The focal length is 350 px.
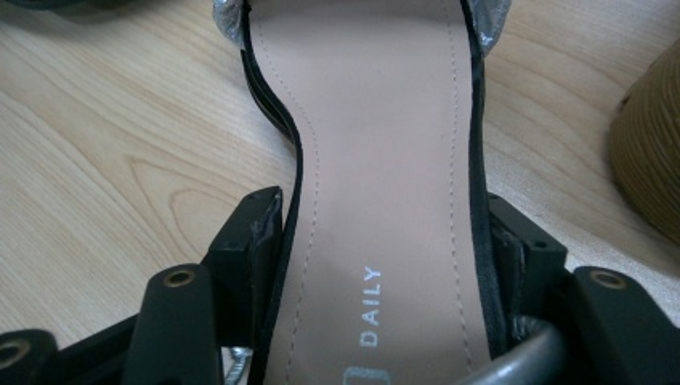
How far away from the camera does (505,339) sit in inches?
2.76

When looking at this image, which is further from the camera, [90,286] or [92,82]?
[92,82]

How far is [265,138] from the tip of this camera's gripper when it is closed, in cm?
6.3

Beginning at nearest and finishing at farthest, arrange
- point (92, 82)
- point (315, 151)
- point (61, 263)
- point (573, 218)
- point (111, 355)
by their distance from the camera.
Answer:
point (111, 355) < point (315, 151) < point (573, 218) < point (61, 263) < point (92, 82)

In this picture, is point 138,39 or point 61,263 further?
point 138,39

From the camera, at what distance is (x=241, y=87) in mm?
158

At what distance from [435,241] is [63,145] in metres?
0.178

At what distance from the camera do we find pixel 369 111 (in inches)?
3.88

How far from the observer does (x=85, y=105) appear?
169 millimetres

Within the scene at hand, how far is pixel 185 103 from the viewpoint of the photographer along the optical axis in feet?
0.526

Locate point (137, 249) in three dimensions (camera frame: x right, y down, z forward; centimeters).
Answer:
(-8.3, 2.3, 14.2)

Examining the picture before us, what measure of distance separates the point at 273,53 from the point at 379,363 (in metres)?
0.097

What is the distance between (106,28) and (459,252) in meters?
0.208

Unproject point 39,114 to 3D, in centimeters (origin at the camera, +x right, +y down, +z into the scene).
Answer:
(-14.9, -3.9, 17.2)

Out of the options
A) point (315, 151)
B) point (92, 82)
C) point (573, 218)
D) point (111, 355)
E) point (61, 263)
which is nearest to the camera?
point (111, 355)

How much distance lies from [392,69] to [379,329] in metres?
0.073

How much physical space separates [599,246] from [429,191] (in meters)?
0.076

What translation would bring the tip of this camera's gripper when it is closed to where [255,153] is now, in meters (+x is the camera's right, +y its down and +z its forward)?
(-0.044, -0.025, 0.035)

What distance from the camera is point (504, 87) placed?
0.457 ft

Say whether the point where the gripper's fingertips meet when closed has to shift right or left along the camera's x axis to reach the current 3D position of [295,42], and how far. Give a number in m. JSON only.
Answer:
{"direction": "left", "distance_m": 0.023}

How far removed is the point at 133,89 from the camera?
0.168 m

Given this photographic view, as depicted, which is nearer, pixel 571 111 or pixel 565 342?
pixel 565 342

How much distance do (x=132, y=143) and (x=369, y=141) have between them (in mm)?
121

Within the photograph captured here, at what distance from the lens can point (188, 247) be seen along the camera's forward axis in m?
0.139

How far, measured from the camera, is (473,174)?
0.087 metres

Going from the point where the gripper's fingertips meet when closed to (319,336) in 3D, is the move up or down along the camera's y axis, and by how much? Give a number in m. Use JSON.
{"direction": "down", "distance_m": 0.021}

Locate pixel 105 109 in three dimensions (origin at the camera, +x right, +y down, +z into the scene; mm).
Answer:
(-112, -40, 166)
